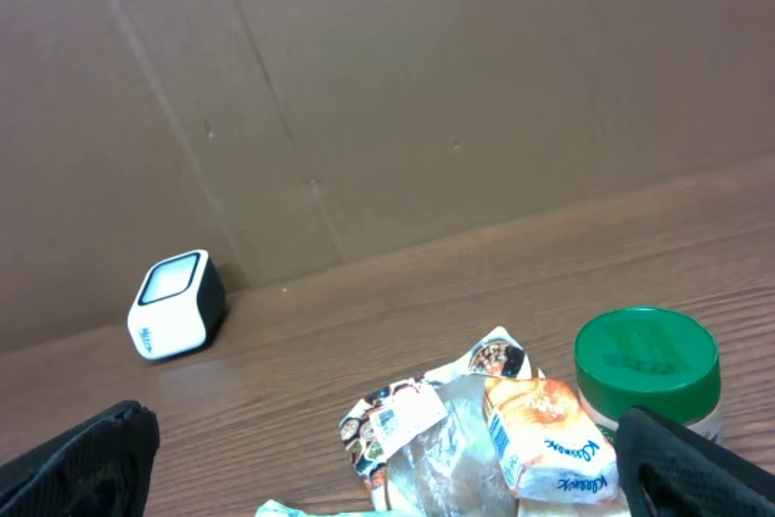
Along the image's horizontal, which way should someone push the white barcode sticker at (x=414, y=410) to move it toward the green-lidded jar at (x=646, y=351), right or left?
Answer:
Right.
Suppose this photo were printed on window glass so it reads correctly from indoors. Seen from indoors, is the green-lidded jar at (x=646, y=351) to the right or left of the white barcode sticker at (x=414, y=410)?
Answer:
Right.
